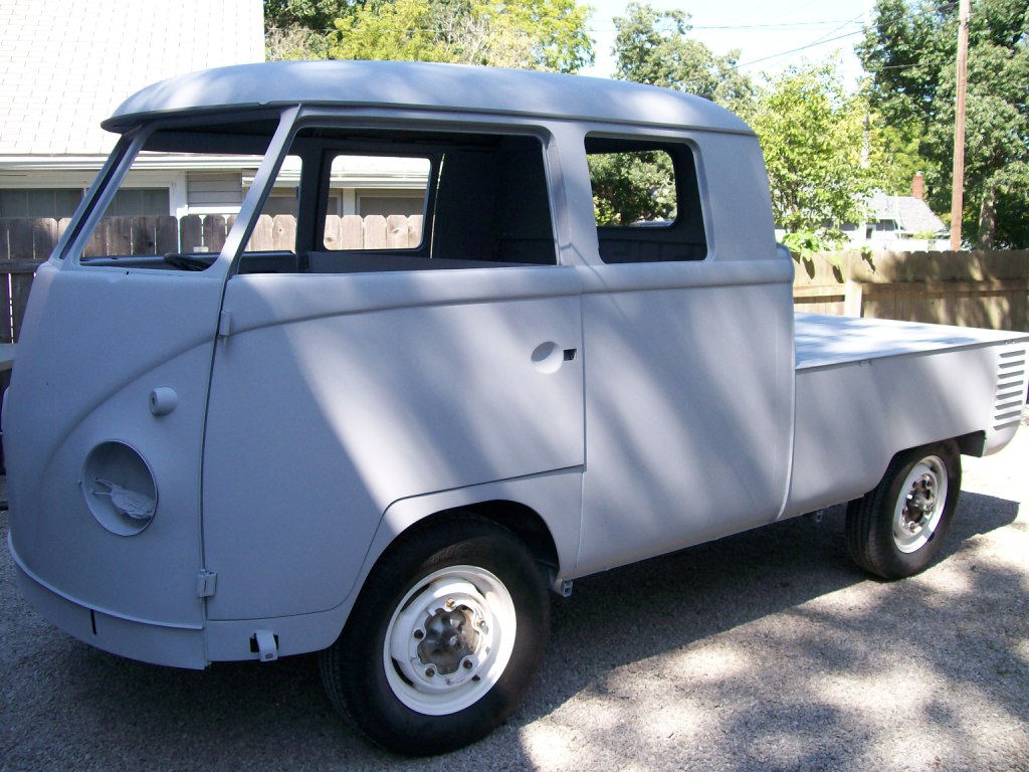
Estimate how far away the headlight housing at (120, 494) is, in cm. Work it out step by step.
Endpoints: (119, 441), (119, 535)
Physical size ≈ 22.1 cm
Size in pixels = 535 - 441 = 94 px
Focal length ≈ 1070 px
Distance from the camera = focal length · physical size / size in pixels = 1070 · 22.1 / 94 = 251.6 cm
